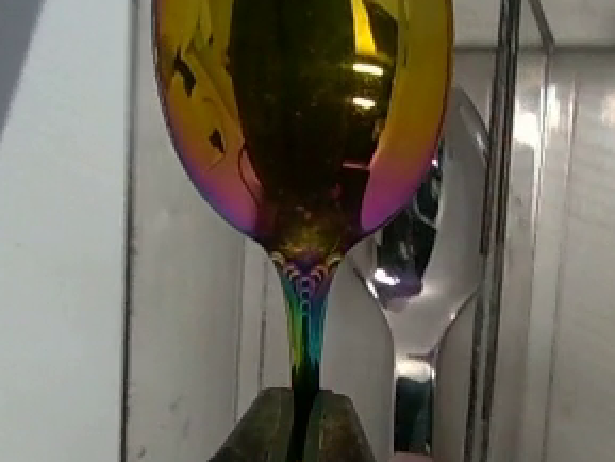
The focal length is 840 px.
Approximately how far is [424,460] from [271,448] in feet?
0.38

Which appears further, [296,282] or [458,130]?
[458,130]

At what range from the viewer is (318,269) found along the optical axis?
125mm

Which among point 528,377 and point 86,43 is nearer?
point 528,377

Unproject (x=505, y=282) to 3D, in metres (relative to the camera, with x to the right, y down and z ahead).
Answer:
(0.051, 0.013, 0.213)

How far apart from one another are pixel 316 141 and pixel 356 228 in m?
0.01

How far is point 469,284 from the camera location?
21.1 centimetres

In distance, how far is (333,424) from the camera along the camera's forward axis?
122 mm

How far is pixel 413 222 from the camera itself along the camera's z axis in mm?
202

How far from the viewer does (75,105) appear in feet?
0.84

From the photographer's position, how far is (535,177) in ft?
0.69

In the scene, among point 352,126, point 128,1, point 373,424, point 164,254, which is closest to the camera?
point 352,126

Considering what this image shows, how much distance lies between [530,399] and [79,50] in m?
0.17

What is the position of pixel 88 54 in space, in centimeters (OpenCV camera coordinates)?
(-6.5, -5.2, 25.6)

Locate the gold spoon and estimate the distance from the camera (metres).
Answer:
(303,35), 0.113 metres

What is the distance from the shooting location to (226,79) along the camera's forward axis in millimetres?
118

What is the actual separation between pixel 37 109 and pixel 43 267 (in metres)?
0.05

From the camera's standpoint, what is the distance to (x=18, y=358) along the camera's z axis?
0.26 meters
